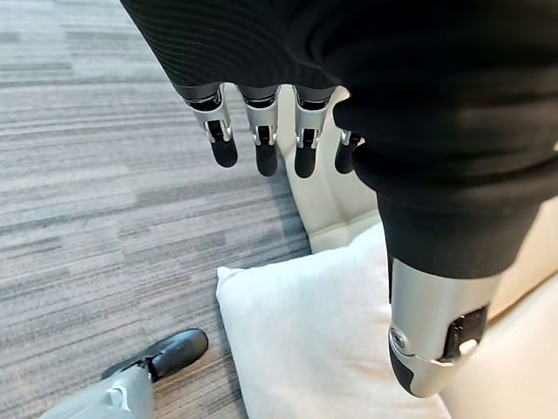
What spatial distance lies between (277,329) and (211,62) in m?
0.417

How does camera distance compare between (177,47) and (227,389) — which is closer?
(177,47)

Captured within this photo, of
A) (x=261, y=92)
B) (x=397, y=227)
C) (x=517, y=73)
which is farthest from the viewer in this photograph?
(x=261, y=92)

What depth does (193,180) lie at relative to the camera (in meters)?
0.631

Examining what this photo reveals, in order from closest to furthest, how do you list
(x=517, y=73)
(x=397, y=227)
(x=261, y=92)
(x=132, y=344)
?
(x=517, y=73), (x=397, y=227), (x=261, y=92), (x=132, y=344)

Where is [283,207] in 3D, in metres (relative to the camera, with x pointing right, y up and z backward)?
(-0.007, 0.044, -0.694)

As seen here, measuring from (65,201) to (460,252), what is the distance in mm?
681

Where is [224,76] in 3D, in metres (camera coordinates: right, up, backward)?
(-0.020, 0.048, -0.089)

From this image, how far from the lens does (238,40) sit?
2.79 inches

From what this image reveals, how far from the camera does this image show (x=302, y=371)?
0.413 meters

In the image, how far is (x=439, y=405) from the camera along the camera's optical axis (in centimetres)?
34.1

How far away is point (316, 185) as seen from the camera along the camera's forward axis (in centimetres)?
55.1

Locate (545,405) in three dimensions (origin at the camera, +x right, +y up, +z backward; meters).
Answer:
(0.350, -0.246, -0.362)

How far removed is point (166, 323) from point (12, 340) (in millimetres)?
245

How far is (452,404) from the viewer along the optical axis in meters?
0.366

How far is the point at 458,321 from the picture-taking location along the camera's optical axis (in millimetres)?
65

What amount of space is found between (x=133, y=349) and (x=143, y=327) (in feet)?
0.133

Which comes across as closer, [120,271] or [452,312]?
[452,312]

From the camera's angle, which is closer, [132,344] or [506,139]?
[506,139]

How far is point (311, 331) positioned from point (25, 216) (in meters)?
0.569

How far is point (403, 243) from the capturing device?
0.063m

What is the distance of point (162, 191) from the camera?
0.604 m

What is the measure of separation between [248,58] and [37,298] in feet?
2.042
